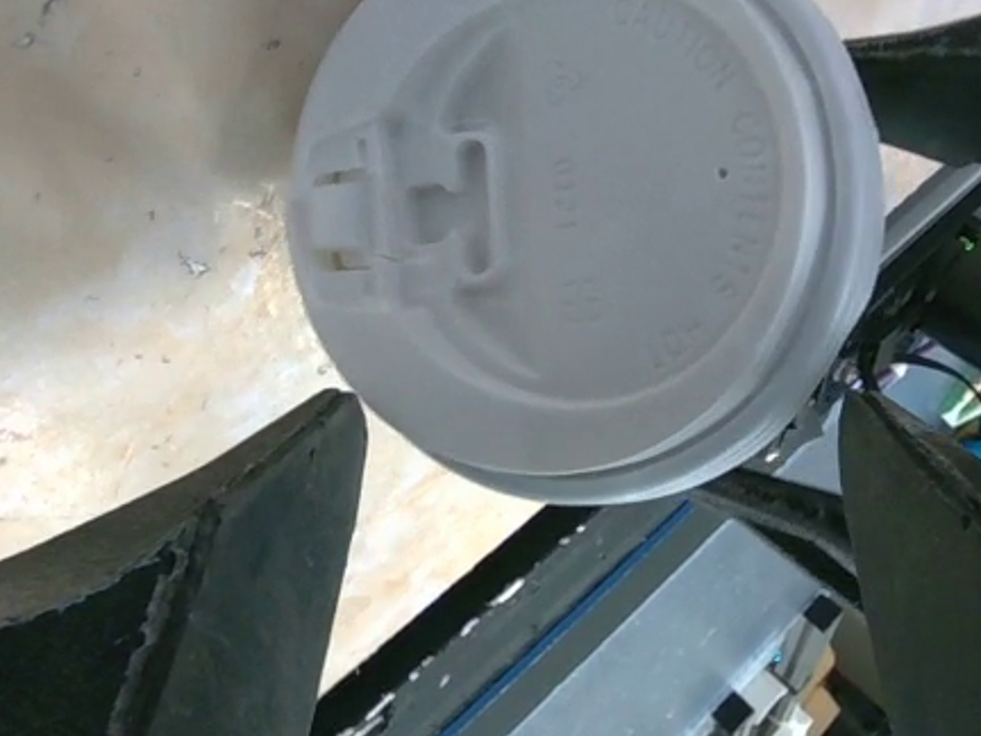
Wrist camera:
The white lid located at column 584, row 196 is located 35 millimetres from the end effector's fingertips.
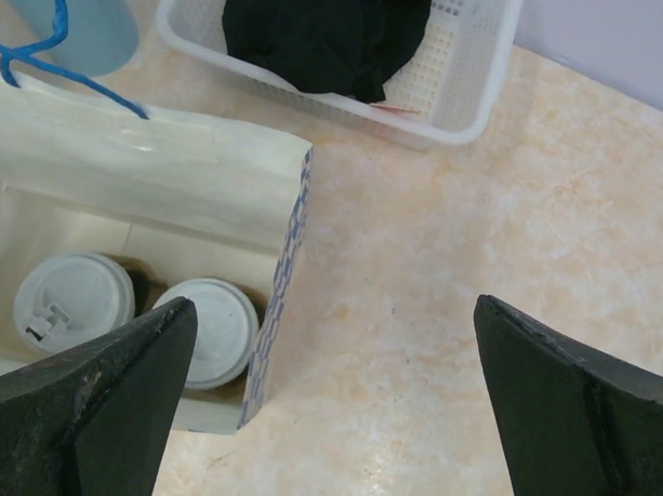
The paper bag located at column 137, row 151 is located 217 millimetres from the end effector's fingertips.
